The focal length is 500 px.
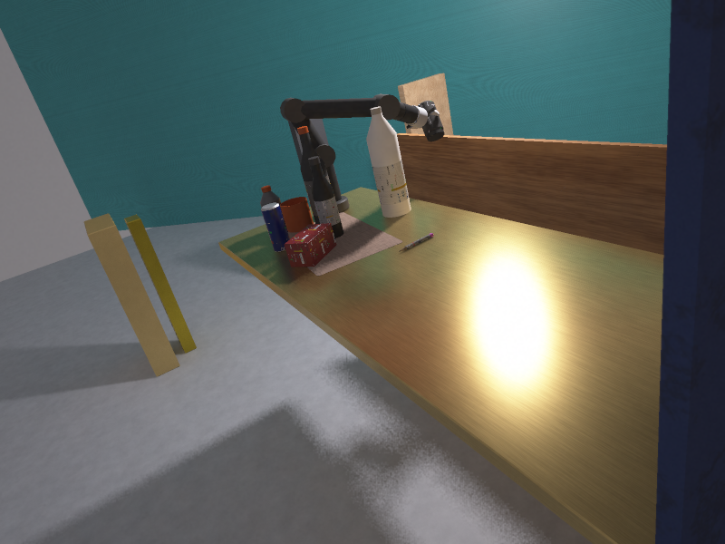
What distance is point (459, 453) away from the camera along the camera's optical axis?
1.670 m

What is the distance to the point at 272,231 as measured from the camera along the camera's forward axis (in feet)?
4.583

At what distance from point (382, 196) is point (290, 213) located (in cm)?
29.2

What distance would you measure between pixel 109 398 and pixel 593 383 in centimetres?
244.5

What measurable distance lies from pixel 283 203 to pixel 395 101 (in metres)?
0.465

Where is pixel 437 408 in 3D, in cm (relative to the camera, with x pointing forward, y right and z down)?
(70.6, 10.6, 19.4)

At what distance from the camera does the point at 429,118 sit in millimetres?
1638

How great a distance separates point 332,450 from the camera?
1.818 metres

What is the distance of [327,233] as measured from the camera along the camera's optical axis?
133.2cm

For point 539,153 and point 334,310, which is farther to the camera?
point 539,153

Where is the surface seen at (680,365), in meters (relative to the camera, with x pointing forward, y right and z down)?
(0.329, 0.210, 0.062)

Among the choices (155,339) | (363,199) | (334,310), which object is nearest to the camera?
(334,310)

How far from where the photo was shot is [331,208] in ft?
4.573

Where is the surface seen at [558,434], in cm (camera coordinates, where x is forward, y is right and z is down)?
(61.4, 24.2, 20.1)

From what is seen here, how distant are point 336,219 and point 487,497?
3.094ft

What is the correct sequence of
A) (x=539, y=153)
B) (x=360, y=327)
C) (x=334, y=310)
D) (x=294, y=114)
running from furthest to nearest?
(x=294, y=114) → (x=539, y=153) → (x=334, y=310) → (x=360, y=327)

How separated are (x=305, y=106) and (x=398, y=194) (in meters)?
0.386

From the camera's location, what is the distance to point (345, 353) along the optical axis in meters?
2.372

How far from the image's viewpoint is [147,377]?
2583mm

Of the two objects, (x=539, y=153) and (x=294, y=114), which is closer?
(x=539, y=153)

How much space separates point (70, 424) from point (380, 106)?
2079 mm

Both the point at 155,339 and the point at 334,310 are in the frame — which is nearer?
the point at 334,310

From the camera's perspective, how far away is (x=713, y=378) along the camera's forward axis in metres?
0.344
